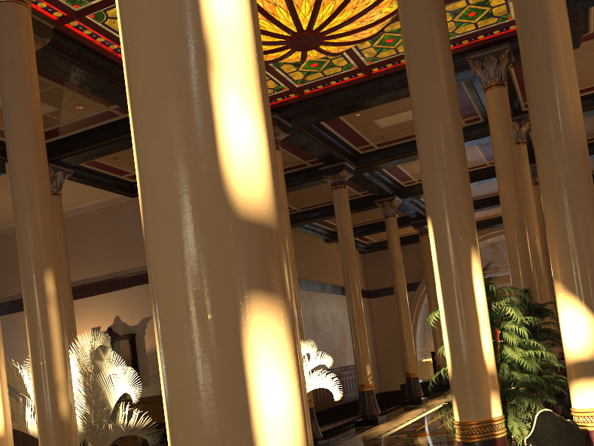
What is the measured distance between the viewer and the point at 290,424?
1.47m

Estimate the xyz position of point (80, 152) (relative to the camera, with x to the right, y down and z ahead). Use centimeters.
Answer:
(-392, -122, 1253)

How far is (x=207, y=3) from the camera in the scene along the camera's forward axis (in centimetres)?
165

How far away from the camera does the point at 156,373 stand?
15.5 metres

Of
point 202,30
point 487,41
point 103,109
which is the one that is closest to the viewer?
point 202,30

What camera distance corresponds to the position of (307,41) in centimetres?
882

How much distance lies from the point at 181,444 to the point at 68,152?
1193cm

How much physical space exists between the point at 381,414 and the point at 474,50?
9.17 metres

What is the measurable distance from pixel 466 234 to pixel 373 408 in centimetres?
1000

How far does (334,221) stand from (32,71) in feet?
52.3

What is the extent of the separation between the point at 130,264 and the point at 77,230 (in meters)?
1.87

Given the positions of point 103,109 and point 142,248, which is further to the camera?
point 142,248

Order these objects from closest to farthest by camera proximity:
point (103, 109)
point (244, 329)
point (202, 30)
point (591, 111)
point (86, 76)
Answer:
point (244, 329) < point (202, 30) < point (86, 76) < point (103, 109) < point (591, 111)

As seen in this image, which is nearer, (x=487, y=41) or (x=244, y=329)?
(x=244, y=329)

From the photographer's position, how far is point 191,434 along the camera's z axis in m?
1.44

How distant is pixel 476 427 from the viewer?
4388 millimetres

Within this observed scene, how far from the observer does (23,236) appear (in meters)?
6.39

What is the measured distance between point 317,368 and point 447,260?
17.1m

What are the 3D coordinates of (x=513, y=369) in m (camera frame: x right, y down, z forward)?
(1.92, 1.27, 5.51)

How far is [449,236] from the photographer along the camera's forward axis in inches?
185

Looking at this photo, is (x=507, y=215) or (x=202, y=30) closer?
(x=202, y=30)

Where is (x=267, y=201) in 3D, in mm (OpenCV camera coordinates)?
(-70, -48, 1603)

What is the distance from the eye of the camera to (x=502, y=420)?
4446mm
